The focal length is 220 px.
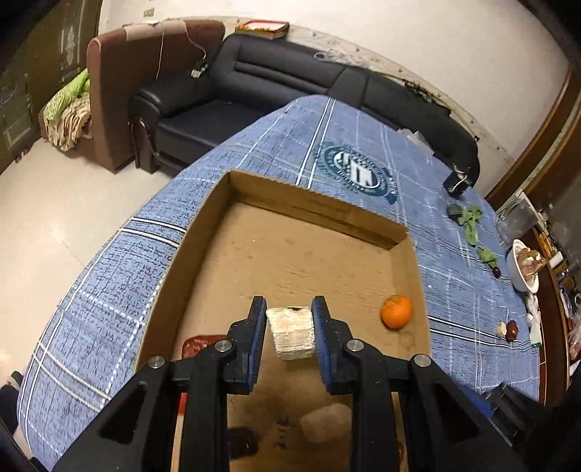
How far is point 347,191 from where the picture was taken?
11.45 inches

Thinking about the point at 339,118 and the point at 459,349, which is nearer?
the point at 459,349

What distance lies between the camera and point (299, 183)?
268mm

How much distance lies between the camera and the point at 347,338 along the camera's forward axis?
8.6 cm

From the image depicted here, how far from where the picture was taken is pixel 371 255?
0.773 feet

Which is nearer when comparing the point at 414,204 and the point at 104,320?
the point at 104,320

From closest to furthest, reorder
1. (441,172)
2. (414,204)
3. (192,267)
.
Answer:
1. (192,267)
2. (414,204)
3. (441,172)

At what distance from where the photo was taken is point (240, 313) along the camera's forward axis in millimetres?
160

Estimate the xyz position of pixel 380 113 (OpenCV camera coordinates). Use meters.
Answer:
(0.503, -0.729, 1.011)

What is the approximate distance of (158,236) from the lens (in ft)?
0.55

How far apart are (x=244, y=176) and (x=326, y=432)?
0.753 ft

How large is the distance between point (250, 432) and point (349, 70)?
4.653 feet

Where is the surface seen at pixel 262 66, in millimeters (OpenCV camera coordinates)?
(-161, -1061, 1015)

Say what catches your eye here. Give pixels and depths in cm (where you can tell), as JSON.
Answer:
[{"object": "blue plaid tablecloth", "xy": [363, 145], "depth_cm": 40.7}, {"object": "white bowl", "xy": [516, 271]}, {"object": "cardboard box", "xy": [203, 232], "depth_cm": 17.4}]

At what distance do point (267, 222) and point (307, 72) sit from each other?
1220 mm

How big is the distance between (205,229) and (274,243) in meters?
0.07

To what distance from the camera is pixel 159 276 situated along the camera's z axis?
0.15 m

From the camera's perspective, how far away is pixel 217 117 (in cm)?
99.9
